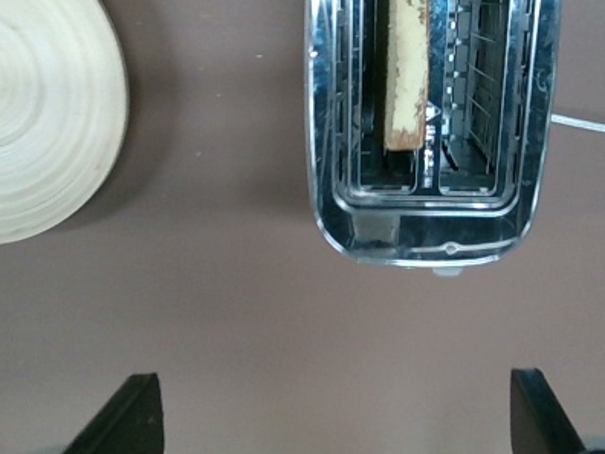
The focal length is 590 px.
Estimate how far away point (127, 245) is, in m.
0.59
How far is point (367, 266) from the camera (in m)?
0.59
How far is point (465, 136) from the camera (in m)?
0.47
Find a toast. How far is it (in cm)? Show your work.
Location: (407, 78)
Edge pixels: (387, 60), (428, 62)
Span in the image = √((428 - 387)² + (62 - 60)²) = 41 px
Physical span ≈ 2.4 cm
Distance = focal length × physical span / span in the image = 590 × 2.4 / 41 = 34.5 cm
